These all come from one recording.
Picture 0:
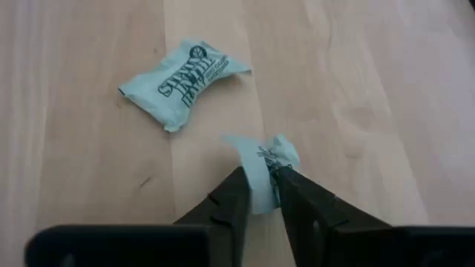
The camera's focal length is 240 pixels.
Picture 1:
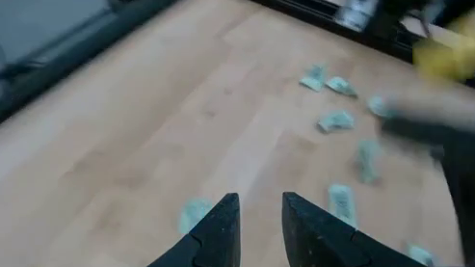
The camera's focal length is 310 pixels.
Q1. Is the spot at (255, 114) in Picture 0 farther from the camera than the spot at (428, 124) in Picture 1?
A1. no

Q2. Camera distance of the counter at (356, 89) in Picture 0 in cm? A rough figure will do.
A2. 16 cm

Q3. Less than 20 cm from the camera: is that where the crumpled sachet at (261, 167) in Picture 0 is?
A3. yes

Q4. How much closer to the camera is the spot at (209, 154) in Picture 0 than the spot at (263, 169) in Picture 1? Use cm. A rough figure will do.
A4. 27 cm

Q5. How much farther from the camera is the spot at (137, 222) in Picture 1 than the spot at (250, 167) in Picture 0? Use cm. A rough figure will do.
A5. 22 cm

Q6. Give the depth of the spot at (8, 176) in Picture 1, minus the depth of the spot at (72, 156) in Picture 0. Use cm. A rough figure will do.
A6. 23 cm

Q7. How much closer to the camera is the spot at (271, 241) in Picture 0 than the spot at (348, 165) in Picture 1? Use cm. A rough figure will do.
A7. 30 cm

